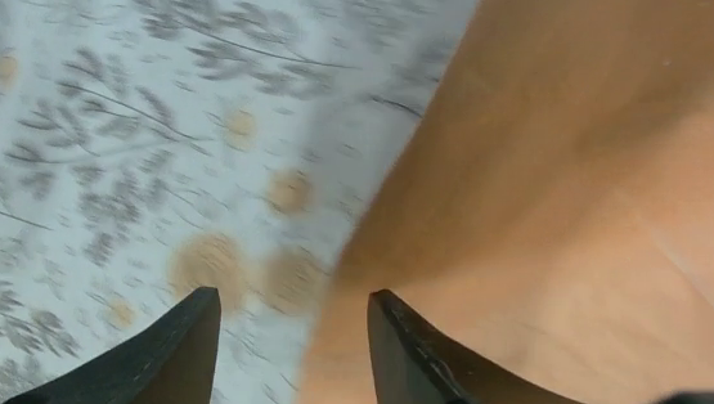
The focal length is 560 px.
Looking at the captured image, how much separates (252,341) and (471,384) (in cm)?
17.4

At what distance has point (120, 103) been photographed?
258 mm

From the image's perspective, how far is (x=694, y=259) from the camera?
205mm

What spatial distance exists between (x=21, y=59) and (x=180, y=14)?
0.10 metres

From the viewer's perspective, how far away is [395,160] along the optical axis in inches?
8.99

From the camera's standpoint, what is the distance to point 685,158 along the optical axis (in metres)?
0.20

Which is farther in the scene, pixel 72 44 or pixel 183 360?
pixel 72 44

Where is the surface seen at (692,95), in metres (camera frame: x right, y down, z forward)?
(0.113, -0.036, 0.204)

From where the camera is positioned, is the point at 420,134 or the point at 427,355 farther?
the point at 420,134

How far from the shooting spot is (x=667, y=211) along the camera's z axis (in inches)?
8.13

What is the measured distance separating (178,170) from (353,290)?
9.8 centimetres

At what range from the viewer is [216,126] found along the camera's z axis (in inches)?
9.71

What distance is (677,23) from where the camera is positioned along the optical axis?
0.20 metres

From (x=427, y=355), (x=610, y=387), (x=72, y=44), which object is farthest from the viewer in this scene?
(x=72, y=44)

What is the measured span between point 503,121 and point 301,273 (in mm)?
101

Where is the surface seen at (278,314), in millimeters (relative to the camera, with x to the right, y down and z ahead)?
(-35, 49, 240)

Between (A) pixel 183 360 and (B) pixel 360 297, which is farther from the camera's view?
(B) pixel 360 297

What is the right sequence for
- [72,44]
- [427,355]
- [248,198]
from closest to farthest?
[427,355] < [248,198] < [72,44]

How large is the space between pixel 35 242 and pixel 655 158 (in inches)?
10.97

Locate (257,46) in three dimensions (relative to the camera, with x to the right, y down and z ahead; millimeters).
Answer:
(-44, -67, 243)

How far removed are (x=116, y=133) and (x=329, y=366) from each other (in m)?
0.15

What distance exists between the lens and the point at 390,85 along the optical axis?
0.753 feet

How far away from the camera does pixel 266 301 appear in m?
0.24
